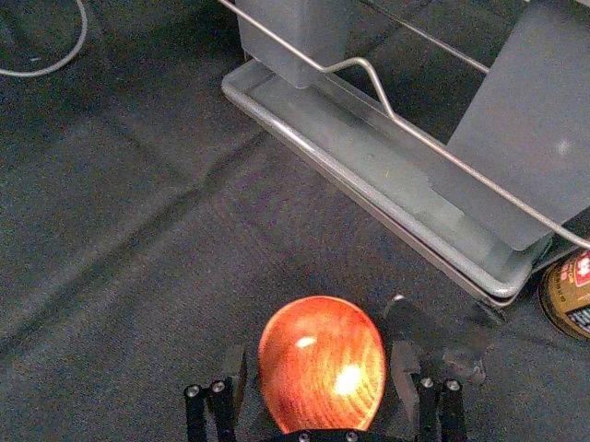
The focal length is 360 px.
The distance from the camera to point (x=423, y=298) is 21 cm.
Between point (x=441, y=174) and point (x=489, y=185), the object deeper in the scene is point (x=441, y=174).
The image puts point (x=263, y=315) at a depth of 21 cm.
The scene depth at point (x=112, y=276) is 22 cm.
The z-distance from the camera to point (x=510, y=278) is 20 cm.
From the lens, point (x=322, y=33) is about 20 cm away.
